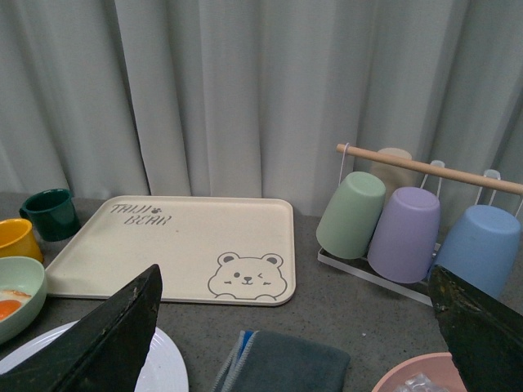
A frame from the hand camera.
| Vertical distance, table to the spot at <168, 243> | 0.0 centimeters |
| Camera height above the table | 34.7 centimeters |
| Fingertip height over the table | 27.7 centimeters |
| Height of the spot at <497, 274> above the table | 10.6 centimeters |
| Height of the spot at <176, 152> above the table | 12.2 centimeters |
